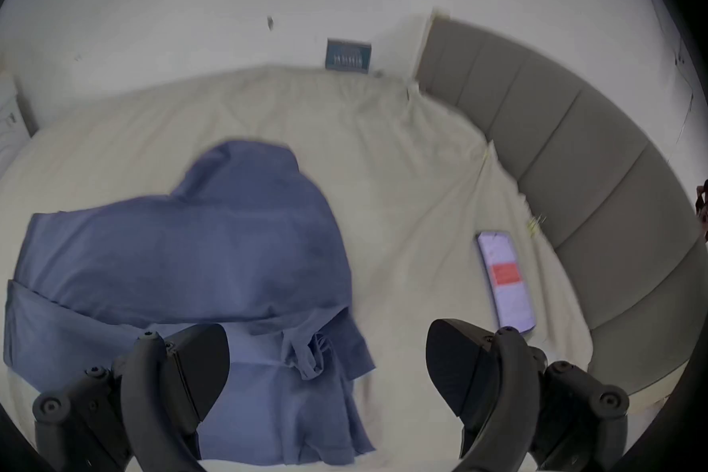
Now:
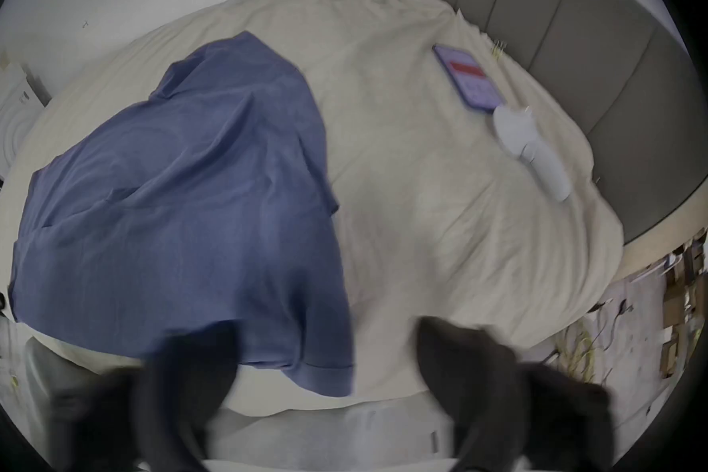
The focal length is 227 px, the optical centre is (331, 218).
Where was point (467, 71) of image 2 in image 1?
[507, 277]
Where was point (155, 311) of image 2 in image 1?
out of view
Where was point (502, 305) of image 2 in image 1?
out of view
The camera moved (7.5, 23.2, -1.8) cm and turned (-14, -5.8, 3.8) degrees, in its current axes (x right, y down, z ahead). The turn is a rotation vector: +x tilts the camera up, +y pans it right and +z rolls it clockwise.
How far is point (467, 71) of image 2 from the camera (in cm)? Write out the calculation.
In image 1: (507, 277)
Lens distortion: too large to triangulate
Depth by eye ~ 26.0 cm
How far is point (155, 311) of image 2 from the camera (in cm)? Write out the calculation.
In image 1: out of view, so can't triangulate
Depth by eye ~ 17.2 cm
